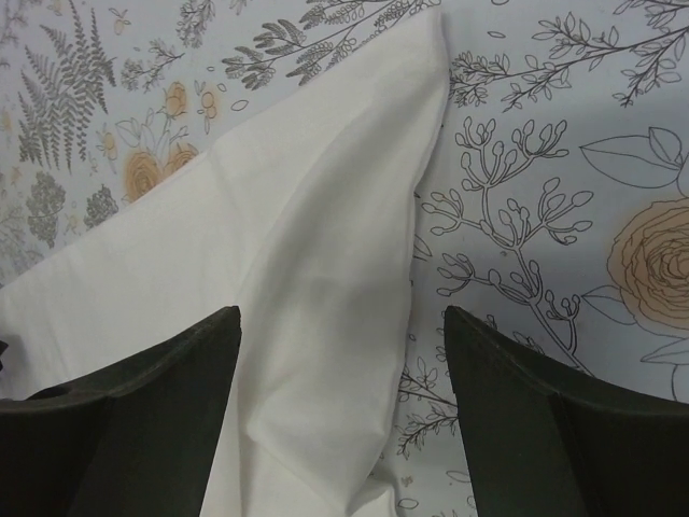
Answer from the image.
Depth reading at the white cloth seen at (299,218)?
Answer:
~7.4 inches
